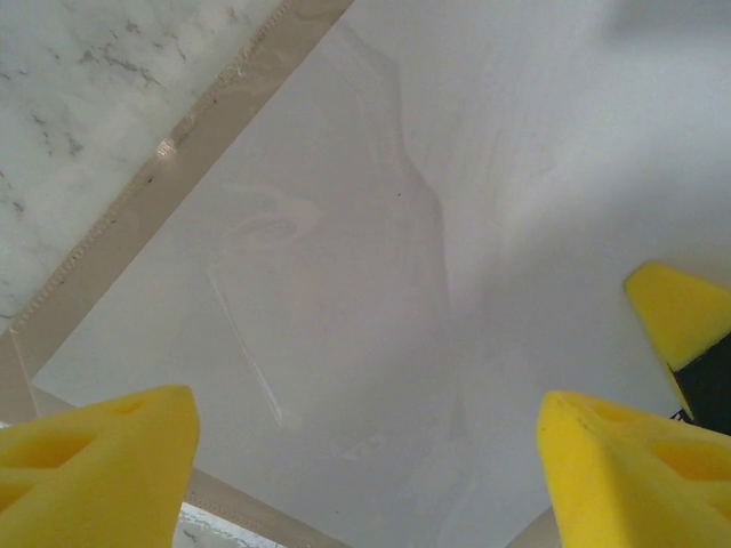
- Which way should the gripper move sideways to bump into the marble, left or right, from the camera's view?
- Left.
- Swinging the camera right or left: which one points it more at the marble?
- Left.
